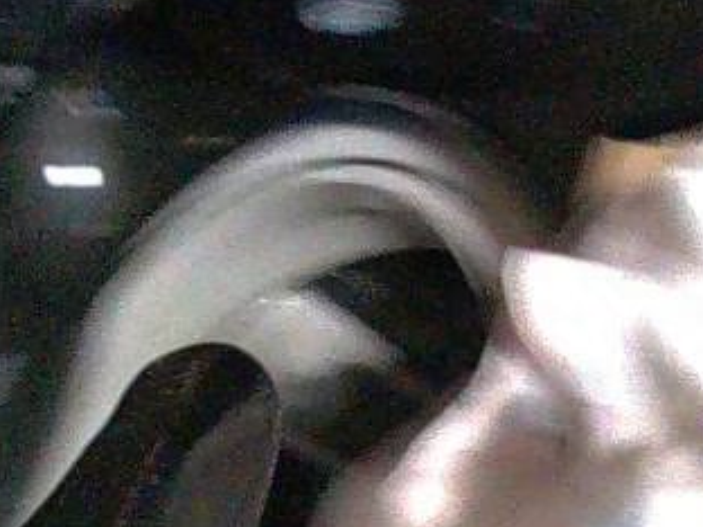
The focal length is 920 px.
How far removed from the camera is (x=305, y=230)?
1.829 ft

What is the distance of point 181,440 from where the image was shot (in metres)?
0.078

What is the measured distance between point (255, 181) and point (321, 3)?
4.14 inches

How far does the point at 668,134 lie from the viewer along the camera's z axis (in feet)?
1.042

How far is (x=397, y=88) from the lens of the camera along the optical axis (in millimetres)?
483

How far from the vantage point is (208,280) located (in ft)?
1.820

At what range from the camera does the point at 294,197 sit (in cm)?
53.4

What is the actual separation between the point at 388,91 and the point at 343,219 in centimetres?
9.1

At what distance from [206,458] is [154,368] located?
0.71 inches

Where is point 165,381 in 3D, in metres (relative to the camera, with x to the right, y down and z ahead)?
(-0.018, 0.012, 0.091)

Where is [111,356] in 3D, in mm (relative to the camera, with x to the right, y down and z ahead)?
(-131, 52, 514)

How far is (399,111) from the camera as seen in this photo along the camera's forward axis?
19.10 inches

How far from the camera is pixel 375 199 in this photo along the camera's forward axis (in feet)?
1.691

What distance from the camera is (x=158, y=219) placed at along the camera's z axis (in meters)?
0.561

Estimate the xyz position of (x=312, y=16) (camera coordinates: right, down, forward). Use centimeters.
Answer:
(-2.0, -13.1, 49.9)
